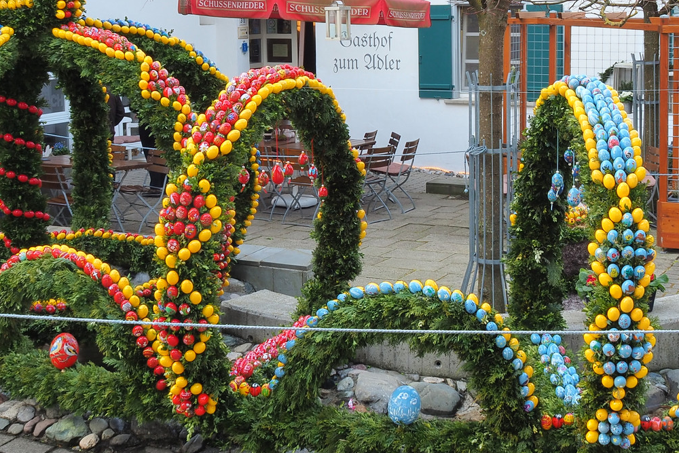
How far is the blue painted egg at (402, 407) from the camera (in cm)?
441.8
